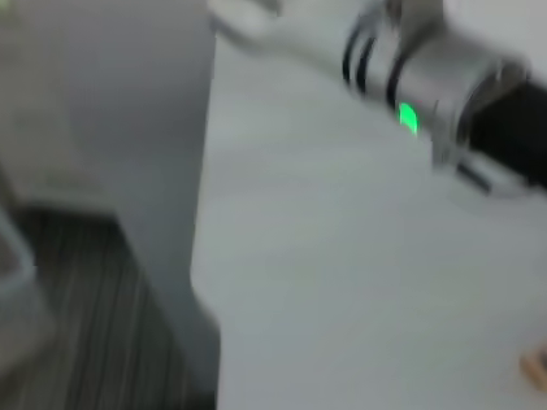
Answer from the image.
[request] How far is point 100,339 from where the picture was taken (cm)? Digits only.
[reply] 162.0
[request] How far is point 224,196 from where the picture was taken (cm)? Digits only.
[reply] 58.3
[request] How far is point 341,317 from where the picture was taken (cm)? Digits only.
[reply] 46.9
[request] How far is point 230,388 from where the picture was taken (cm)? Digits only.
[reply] 44.6
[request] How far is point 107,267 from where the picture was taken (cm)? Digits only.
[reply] 178.2
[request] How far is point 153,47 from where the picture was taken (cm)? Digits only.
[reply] 86.8
